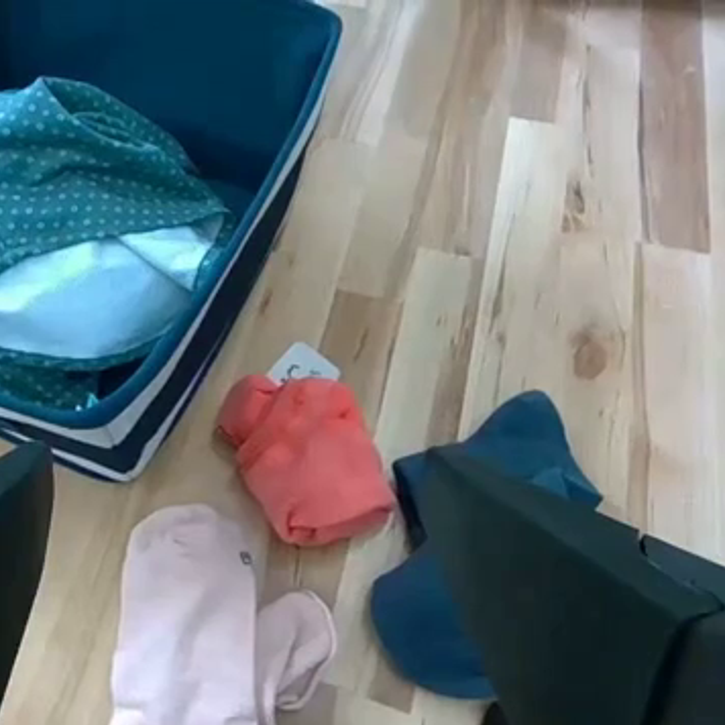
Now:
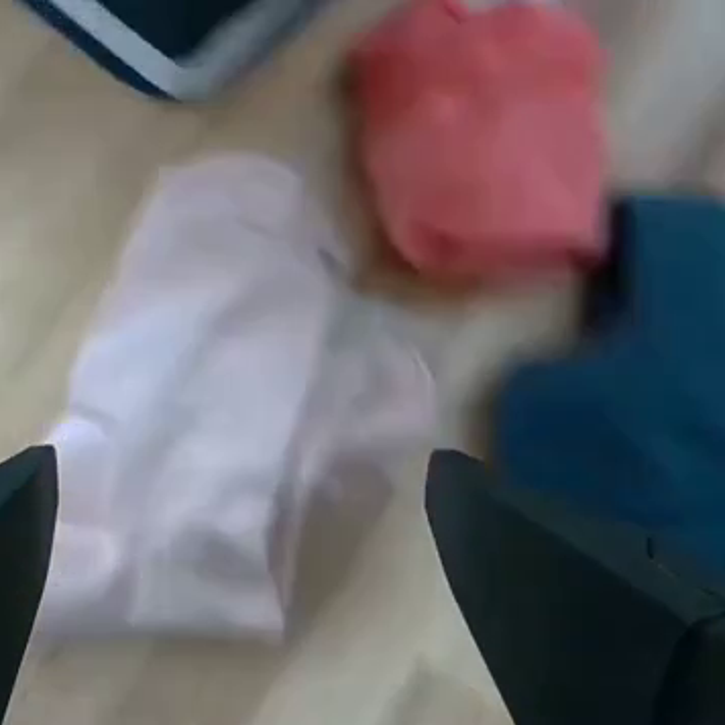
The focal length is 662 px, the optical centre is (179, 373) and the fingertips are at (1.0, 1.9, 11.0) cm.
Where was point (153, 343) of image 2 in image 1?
[157, 645]
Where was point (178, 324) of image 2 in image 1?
[169, 629]
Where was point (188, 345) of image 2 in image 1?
[178, 641]
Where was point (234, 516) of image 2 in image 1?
out of view
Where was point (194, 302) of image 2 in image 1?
[174, 612]
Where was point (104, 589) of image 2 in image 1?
out of view
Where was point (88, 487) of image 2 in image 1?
out of view
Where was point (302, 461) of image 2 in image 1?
[264, 695]
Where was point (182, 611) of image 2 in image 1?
out of view
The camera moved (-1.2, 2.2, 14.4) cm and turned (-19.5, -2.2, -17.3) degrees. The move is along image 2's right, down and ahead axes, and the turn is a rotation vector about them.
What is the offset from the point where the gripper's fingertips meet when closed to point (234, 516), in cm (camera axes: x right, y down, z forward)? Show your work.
Same point in image 1: out of view, so can't triangulate
Depth by eye ≈ 17.9 cm
Right of the camera = (x − centre x) × depth / focal length = (234 − 179) × 17.9 / 662 = 1.5 cm
Down from the camera = (y − centre y) × depth / focal length = (516 − 373) × 17.9 / 662 = 3.9 cm
Offset = (right, down, depth) − fingertips = (1.5, 3.9, 17.9) − (1.0, 1.9, 11.0) = (0.5, 2.0, 6.9) cm
Would the fingertips close on that exact spot? no
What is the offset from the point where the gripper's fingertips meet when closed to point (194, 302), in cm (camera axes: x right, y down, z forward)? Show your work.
Same point in image 1: (174, 612)
Lens distortion: small
Without the rotation = (174, 612) rotated by (19.5, 2.2, 17.3) degrees = (165, 372)
Parallax in y = 372 − 302 = 70 px
Pixels from centre = 372 − 373 = -1 px
Depth = (focal length × move down − pixels from centre × move ahead) / parallax = (662 × 2.2 − (-1) × 14.4) / 70 = (1456.4 − (-14.4)) / 70 = 1470.8 / 70 = 21.0 cm
Right of the camera = (x − centre x) × depth / focal length = (194 − 179) × 21.0 / 662 = 0.5 cm
Down from the camera = (y − centre y) × depth / focal length = (302 − 373) × 21.0 / 662 = -2.3 cm
Offset = (right, down, depth) − fingertips = (0.5, -2.3, 21.0) − (1.0, 1.9, 11.0) = (-0.5, -4.2, 10.0) cm
Would the fingertips close on that exact spot? no
